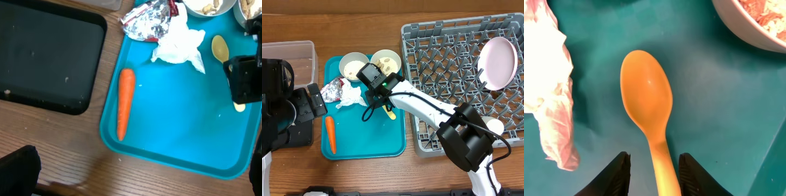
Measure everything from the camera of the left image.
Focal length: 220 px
The camera is separated from the foil wrapper near x=150, y=17 by 41.1cm.
The span of the foil wrapper near x=150, y=17 along its longest direction is 10.6cm.
The real width of the foil wrapper near x=150, y=17 is roughly 6.8cm.
